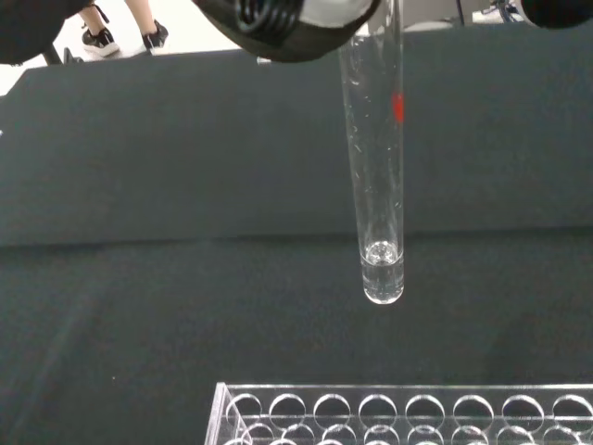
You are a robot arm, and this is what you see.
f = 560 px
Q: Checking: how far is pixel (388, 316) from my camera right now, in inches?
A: approx. 16.3 inches
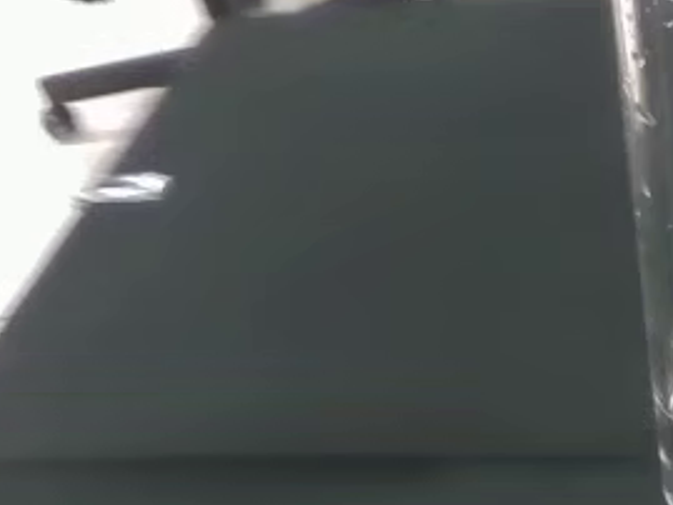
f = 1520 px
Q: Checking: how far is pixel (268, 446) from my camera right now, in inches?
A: approx. 23.4 inches
